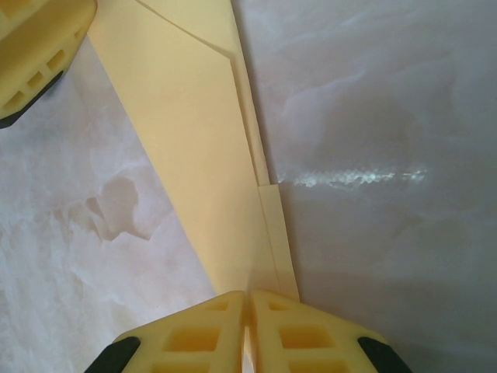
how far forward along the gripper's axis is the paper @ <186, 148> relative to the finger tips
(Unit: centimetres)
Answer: 2.9
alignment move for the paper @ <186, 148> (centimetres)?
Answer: 2.1 to the left and 4.1 up
